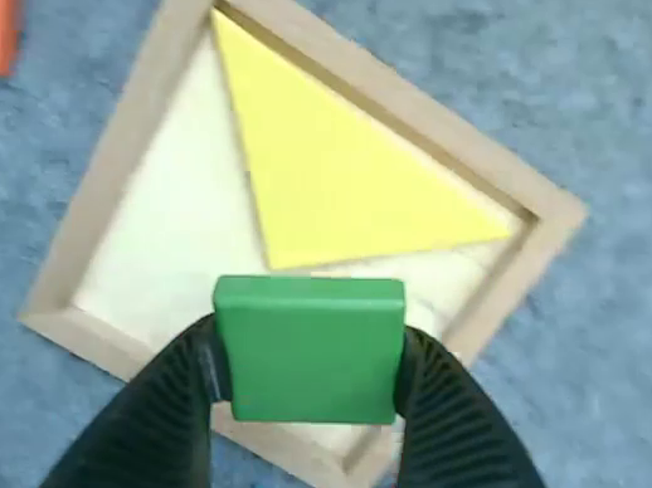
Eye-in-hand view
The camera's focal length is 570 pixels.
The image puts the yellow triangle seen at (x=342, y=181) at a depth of 6.1 inches.
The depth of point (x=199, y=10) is 5.6 inches.
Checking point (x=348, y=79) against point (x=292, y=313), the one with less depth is point (x=292, y=313).
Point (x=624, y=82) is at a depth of 6.0 inches.
